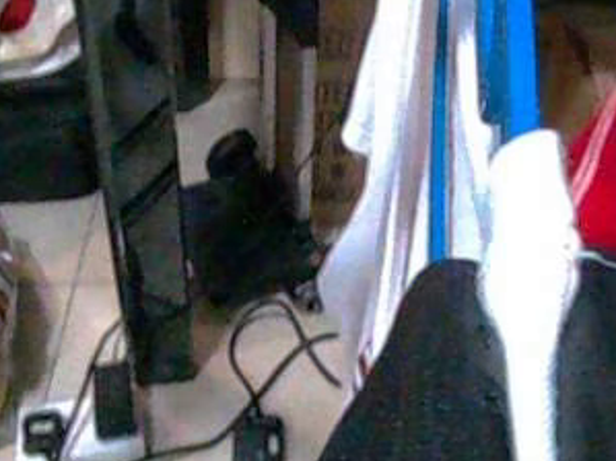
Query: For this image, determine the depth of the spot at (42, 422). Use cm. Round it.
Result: About 105 cm.
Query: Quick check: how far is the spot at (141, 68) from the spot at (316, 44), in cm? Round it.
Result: Best guess: 25 cm.
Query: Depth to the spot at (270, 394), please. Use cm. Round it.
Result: 115 cm, roughly.
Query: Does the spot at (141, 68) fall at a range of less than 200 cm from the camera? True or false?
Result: true
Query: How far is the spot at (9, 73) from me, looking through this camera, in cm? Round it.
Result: Around 135 cm.
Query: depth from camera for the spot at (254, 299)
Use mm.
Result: I'd say 1255 mm.
